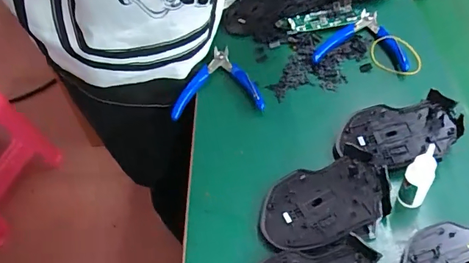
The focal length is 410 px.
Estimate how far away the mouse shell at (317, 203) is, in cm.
36.9
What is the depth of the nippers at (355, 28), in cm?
51.8
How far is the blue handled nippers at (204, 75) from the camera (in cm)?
50.4
